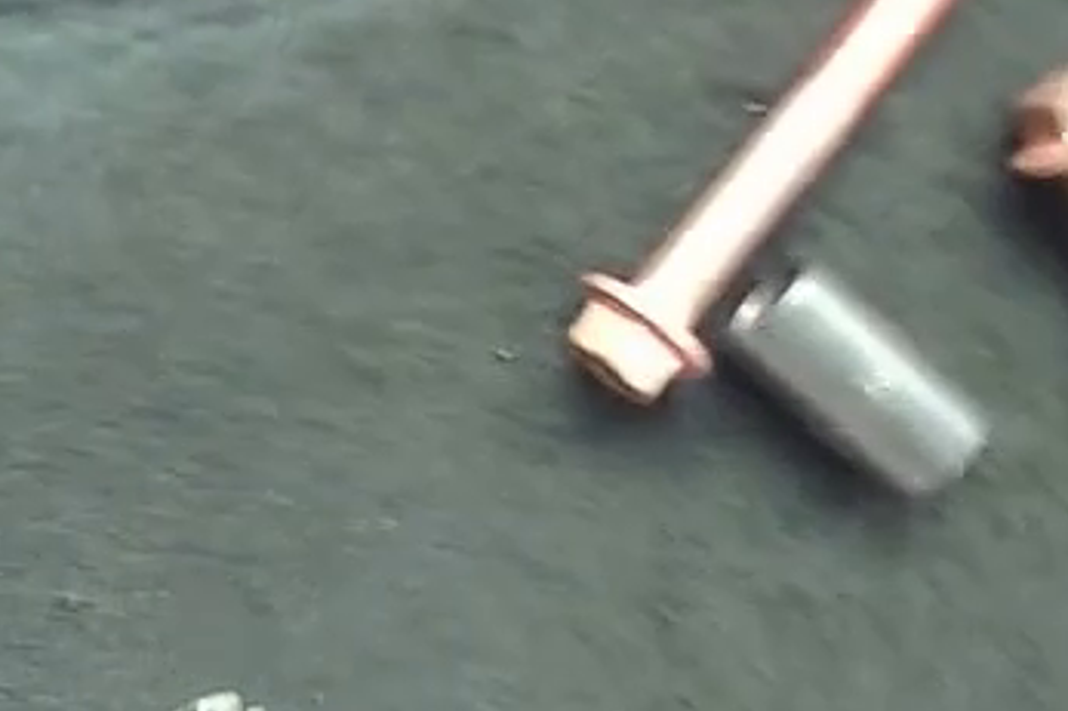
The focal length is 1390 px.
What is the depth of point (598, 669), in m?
0.20
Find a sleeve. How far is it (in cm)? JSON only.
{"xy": [860, 377], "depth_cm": 18.9}
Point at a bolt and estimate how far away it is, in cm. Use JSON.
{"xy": [789, 143], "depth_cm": 18.2}
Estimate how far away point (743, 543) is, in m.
0.19
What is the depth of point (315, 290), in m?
0.18
